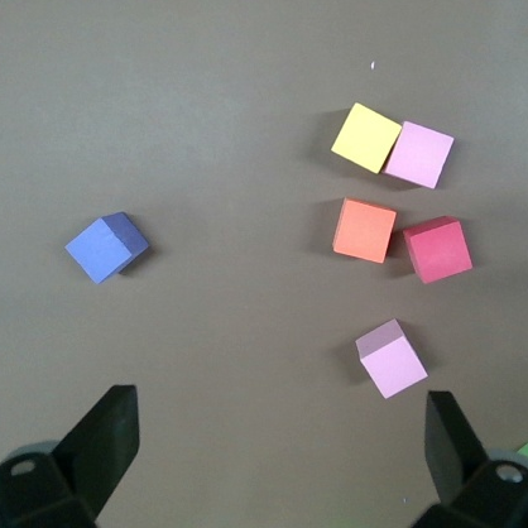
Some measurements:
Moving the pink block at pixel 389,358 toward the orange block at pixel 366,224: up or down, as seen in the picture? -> up
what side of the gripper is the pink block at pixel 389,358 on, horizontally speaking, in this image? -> right
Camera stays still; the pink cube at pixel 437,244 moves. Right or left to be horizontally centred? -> left
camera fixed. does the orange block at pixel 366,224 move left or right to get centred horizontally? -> left
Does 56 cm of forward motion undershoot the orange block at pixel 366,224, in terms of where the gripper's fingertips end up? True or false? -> false
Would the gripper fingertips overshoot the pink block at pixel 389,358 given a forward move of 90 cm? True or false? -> true
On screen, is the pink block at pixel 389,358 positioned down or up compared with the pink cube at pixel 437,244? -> down
